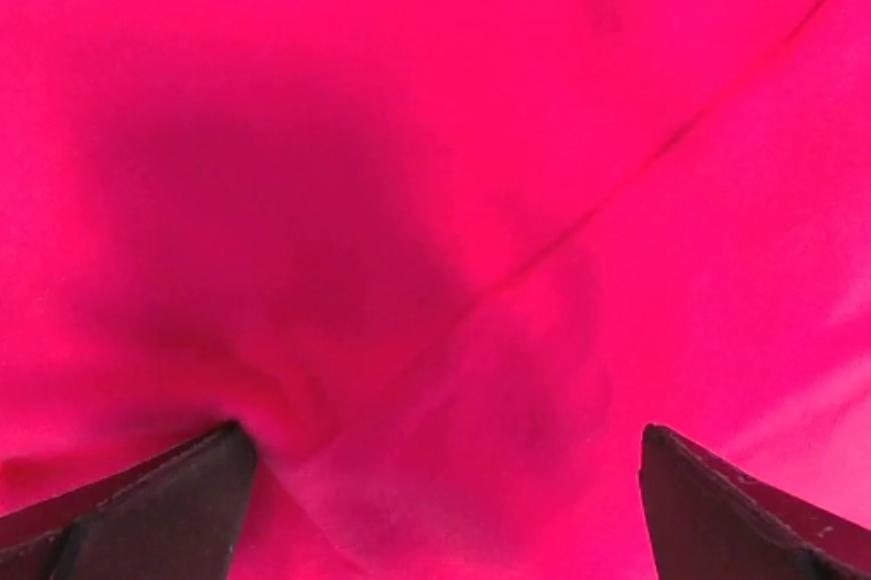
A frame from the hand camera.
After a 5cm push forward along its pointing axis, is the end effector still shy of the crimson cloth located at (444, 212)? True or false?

false

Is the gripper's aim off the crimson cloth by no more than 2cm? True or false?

false

